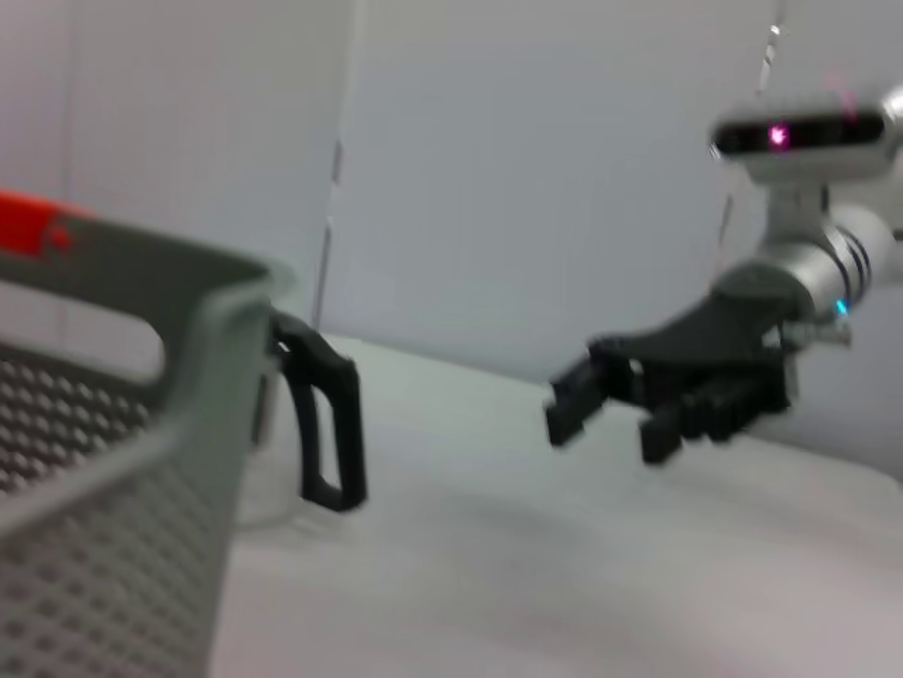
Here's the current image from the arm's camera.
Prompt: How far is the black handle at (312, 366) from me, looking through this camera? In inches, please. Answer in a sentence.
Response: From where the picture was taken, the black handle at (312, 366) is about 19.1 in away.

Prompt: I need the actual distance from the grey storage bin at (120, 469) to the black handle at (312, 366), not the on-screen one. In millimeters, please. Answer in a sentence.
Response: From the grey storage bin at (120, 469) to the black handle at (312, 366) it is 267 mm.

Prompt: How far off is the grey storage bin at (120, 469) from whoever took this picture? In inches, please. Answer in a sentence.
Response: The depth of the grey storage bin at (120, 469) is 8.6 in.

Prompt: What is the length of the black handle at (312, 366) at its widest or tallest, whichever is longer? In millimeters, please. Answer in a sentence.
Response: Judging from the image, the black handle at (312, 366) is about 109 mm long.

